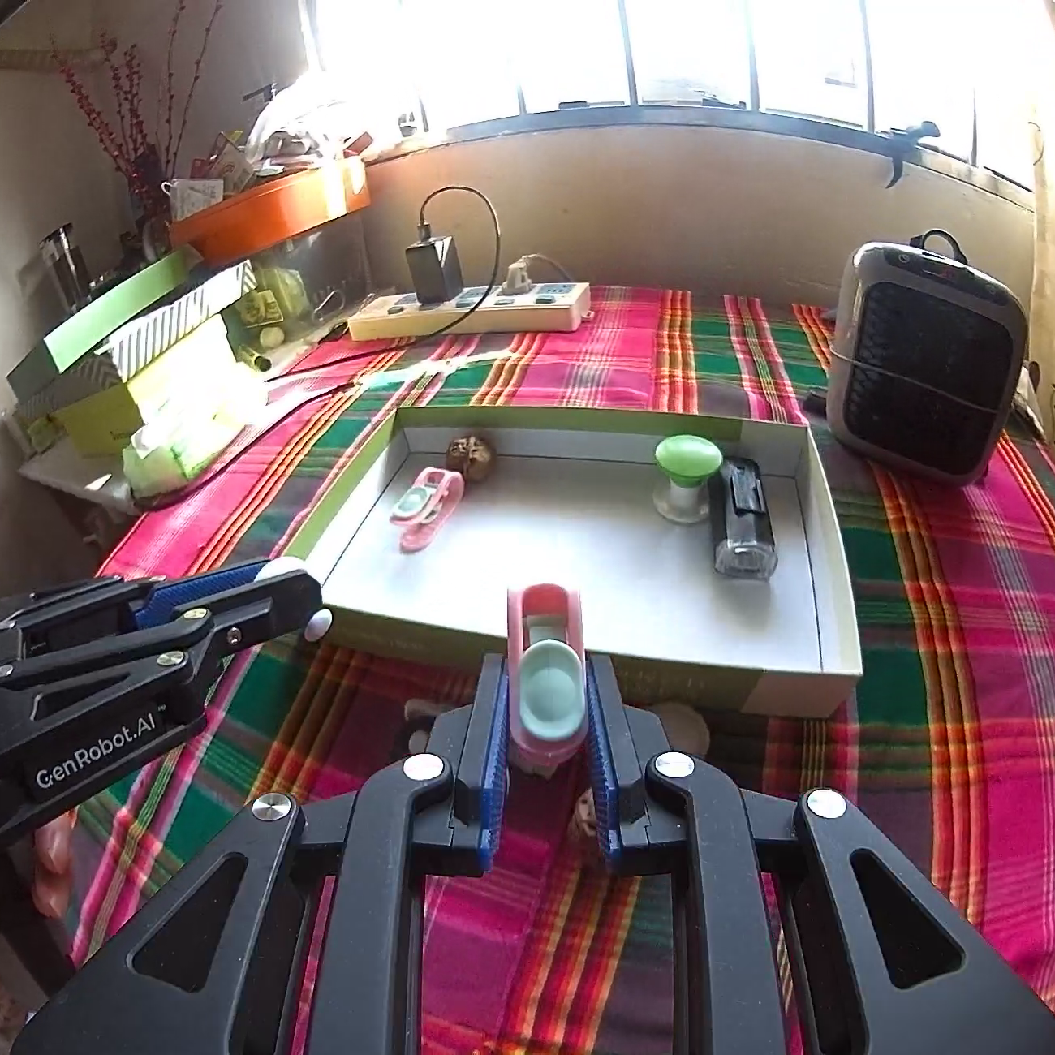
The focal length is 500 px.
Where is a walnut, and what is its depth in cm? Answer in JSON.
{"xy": [470, 455], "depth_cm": 26.4}
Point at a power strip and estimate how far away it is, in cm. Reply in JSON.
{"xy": [551, 305], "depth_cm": 41.1}
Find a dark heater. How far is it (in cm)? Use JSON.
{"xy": [930, 342], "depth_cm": 18.8}
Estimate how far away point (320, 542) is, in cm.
23.6
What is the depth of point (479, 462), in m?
0.265
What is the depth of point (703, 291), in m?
0.477
